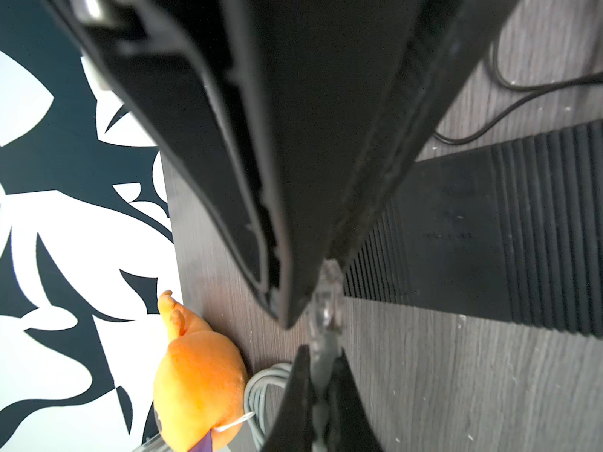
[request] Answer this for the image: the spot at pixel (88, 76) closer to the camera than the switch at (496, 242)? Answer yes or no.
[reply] No
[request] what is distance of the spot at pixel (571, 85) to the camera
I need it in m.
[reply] 0.085 metres
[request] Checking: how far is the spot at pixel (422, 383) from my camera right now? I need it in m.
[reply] 0.160 metres
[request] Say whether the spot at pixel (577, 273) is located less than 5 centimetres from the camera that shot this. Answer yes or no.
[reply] No
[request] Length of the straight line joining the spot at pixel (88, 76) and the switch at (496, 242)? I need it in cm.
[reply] 52.2 centimetres
